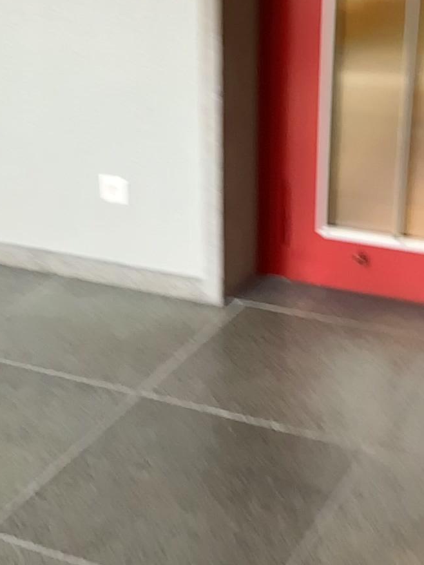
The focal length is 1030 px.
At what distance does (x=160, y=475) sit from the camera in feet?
8.34

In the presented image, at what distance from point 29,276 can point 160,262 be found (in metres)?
0.49

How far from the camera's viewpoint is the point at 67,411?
2.83 metres

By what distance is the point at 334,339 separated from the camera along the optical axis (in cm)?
322

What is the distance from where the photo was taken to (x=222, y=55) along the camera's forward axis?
319 cm

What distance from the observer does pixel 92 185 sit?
356cm

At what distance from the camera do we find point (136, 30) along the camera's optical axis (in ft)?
10.7

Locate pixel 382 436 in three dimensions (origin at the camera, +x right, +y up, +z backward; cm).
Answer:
(45, -40, -270)

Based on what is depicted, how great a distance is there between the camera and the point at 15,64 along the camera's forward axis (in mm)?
3523

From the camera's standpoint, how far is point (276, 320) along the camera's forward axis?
3345 millimetres

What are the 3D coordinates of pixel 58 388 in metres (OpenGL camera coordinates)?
(-0.44, -0.30, -2.95)

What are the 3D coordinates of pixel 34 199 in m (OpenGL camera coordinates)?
(-0.64, 0.30, -3.70)

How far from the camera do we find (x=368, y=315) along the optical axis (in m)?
3.38
